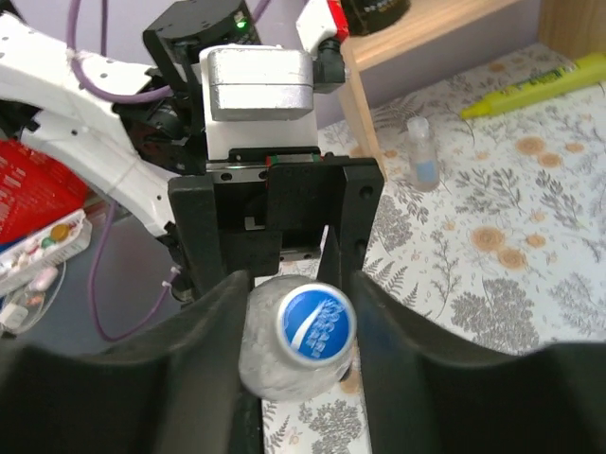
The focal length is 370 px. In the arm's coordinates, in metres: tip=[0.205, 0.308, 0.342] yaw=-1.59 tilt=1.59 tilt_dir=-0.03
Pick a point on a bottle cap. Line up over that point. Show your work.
Bottle cap: at (316, 316)
Where the gripper would land: (410, 446)
Offset right in the image: about 0.012 m (as if seen from straight overhead; perspective puts the point's pixel left of the landing spot)
Offset up in the image: about -0.027 m (as if seen from straight overhead; perspective puts the point's pixel above the landing spot)
Image right, in the arm's axes = (cos(yaw), sin(yaw)) = (cos(-1.59), sin(-1.59)) = (-0.019, -1.000)
Image up, in the arm's axes = (-sin(yaw), cos(yaw)) = (1.000, -0.019)
Move = offset right * image right + offset up * image up = 0.012 * (-0.019, -1.000) + (-0.027) * (1.000, -0.019) = (-0.027, -0.011) m
New position = tip + move = (0.205, 0.308) + (-0.027, -0.011) = (0.178, 0.297) m
Distance to move = sqrt((-0.027)^2 + (-0.011)^2) = 0.029 m
Already lined up (within 0.02 m)? 0.029 >= 0.02, so no
